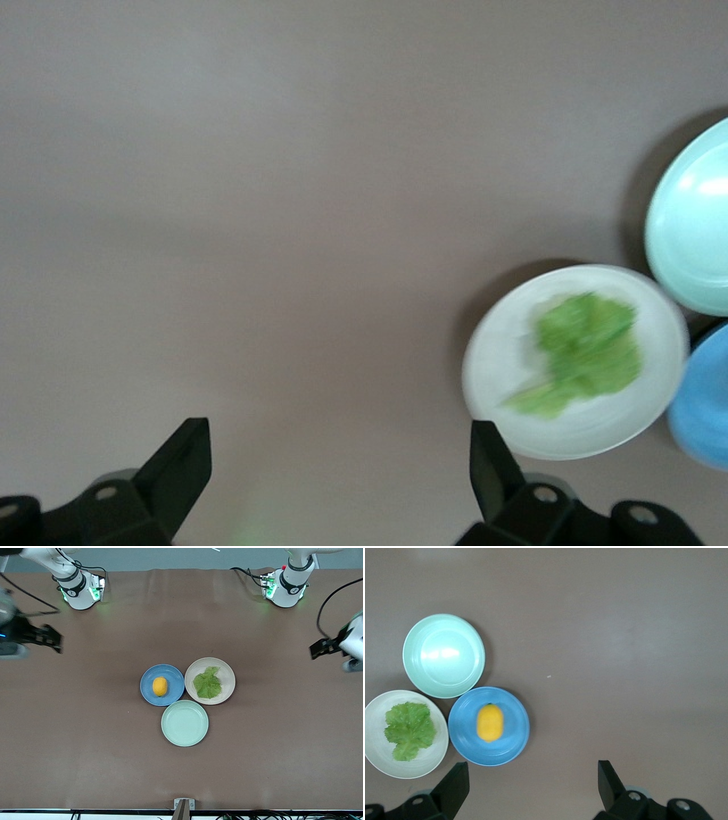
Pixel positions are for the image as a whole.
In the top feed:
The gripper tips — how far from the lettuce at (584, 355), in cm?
About 38.6 centimetres straight-line.
